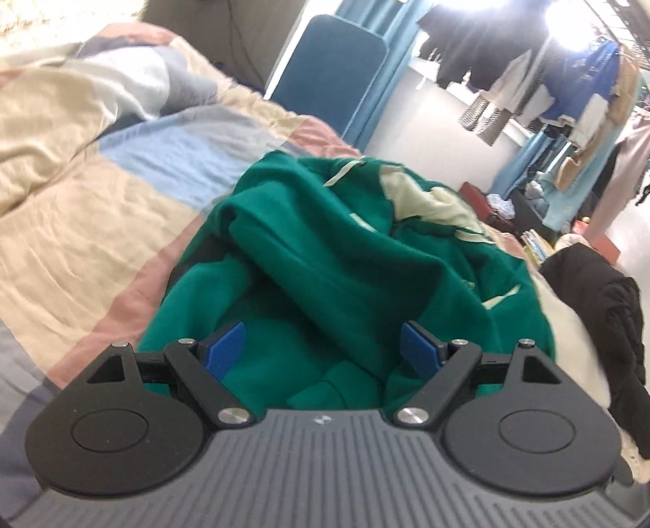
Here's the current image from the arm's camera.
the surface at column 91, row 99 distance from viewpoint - 10.9 in
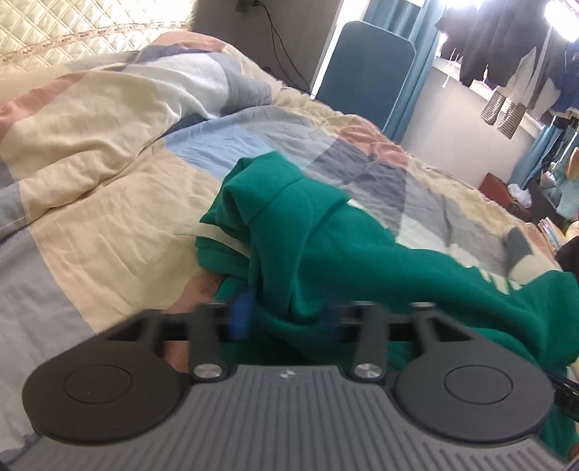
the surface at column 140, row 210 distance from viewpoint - 11.3 in
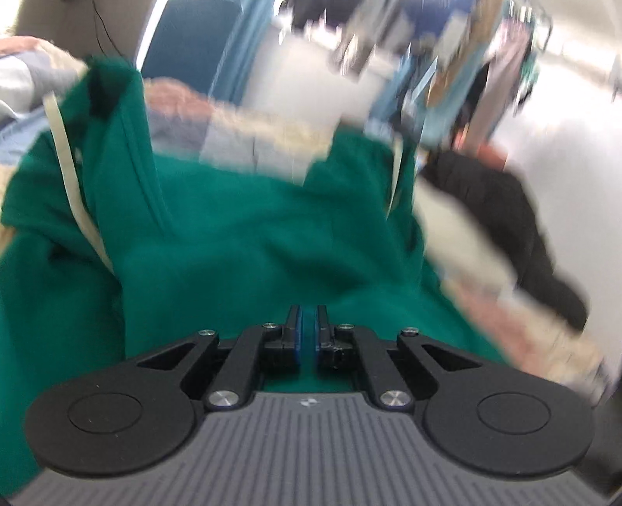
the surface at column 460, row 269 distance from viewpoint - 17.8 in
